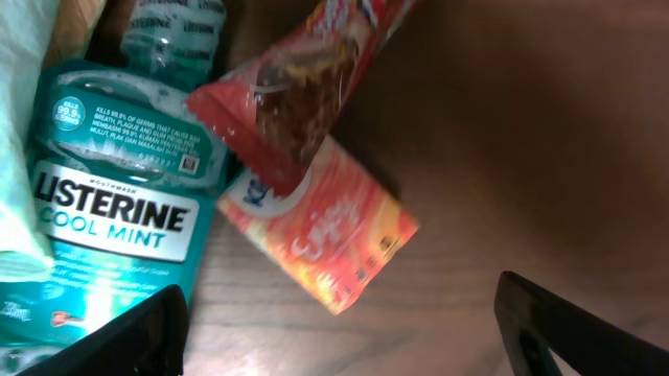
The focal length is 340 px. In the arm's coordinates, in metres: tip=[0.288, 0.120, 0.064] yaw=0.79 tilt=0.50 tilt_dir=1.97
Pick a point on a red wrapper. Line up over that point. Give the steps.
Red wrapper: pixel (282, 104)
Spot straight below the gripper: (308, 273)
Gap right in the image ≈ -0.012 m
Gap up in the image ≈ 0.067 m
Image right, in the arm's axes = (cos(yaw), sin(yaw)) = (cos(0.79), sin(0.79)) = (0.704, 0.710)
Image up, in the arm's axes = (-sin(yaw), cos(yaw)) = (-0.710, 0.704)
Move = gap right × image right + gap up × image up = -0.012 × (0.704, 0.710) + 0.067 × (-0.710, 0.704) = (-0.056, 0.039) m
Goal = tip + move = (0.288, 0.120) + (-0.056, 0.039) = (0.232, 0.159) m
Distance to move = √((-0.056)² + 0.039²) = 0.068 m
Lined up to begin with (within 0.02 m)? 0.068 ≥ 0.02, so no
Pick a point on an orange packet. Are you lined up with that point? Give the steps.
Orange packet: pixel (325, 235)
Spot straight below the gripper: (308, 273)
Gap right in the image ≈ 0.007 m
Gap up in the image ≈ 0.016 m
Image right, in the arm's axes = (cos(yaw), sin(yaw)) = (cos(0.79), sin(0.79)) = (0.704, 0.710)
Image up, in the arm's axes = (-sin(yaw), cos(yaw)) = (-0.710, 0.704)
Move = gap right × image right + gap up × image up = 0.007 × (0.704, 0.710) + 0.016 × (-0.710, 0.704) = (-0.006, 0.016) m
Goal = tip + move = (0.288, 0.120) + (-0.006, 0.016) = (0.282, 0.136) m
Distance to move = √((-0.006)² + 0.016²) = 0.017 m
Lined up (within 0.02 m)? 0.017 < 0.02, so yes
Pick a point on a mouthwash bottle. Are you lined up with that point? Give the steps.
Mouthwash bottle: pixel (115, 209)
Spot straight below the gripper: (308, 273)
Gap right in the image ≈ -0.071 m
Gap up in the image ≈ 0.027 m
Image right, in the arm's axes = (cos(yaw), sin(yaw)) = (cos(0.79), sin(0.79)) = (0.704, 0.710)
Image up, in the arm's axes = (-sin(yaw), cos(yaw)) = (-0.710, 0.704)
Move = gap right × image right + gap up × image up = -0.071 × (0.704, 0.710) + 0.027 × (-0.710, 0.704) = (-0.069, -0.031) m
Goal = tip + move = (0.288, 0.120) + (-0.069, -0.031) = (0.219, 0.089) m
Distance to move = √((-0.069)² + (-0.031)²) = 0.076 m
Lined up (within 0.02 m)? 0.076 ≥ 0.02, so no
